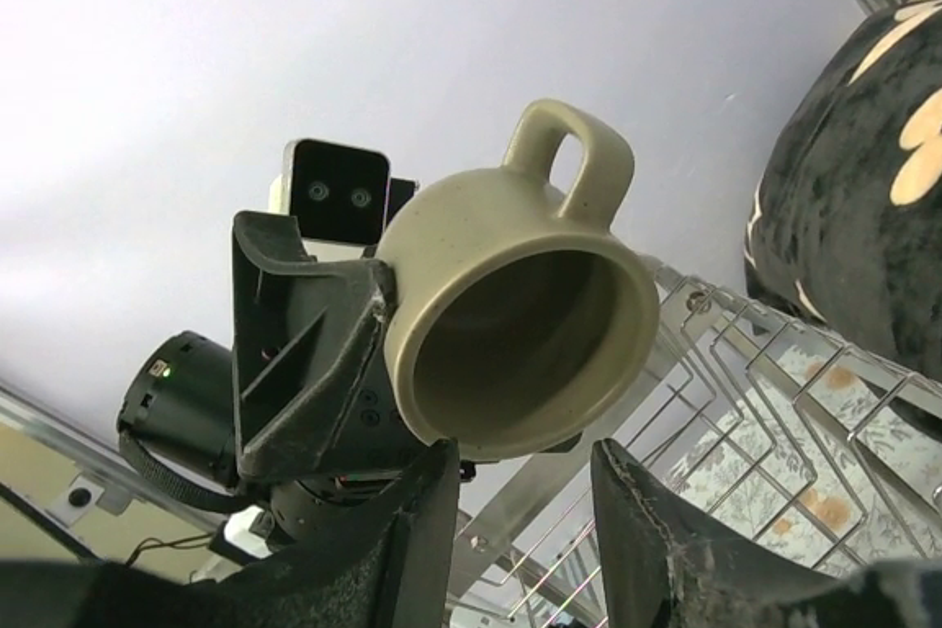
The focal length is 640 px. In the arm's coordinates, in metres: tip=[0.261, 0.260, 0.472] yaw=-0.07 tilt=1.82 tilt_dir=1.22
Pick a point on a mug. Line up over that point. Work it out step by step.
Mug: at (525, 321)
Going straight down, the gripper lands at: (526, 448)
Gap right in the picture ≈ 0.006 m
Gap up in the picture ≈ 0.053 m
Picture right, in the arm's axes = (cos(yaw), sin(yaw)) = (cos(-0.07), sin(-0.07)) = (0.998, -0.070)
Picture up, in the arm's axes = (-sin(yaw), cos(yaw)) = (0.070, 0.998)
Move = gap right · picture right + gap up · picture up = 0.006 · (0.998, -0.070) + 0.053 · (0.070, 0.998) = (0.010, 0.052) m
New position = tip + move = (0.261, 0.260) + (0.010, 0.052) = (0.271, 0.312) m
Distance to move = √(0.010² + 0.052²) = 0.053 m
Lined up before moving (within 0.02 m)? 0.053 ≥ 0.02, so no
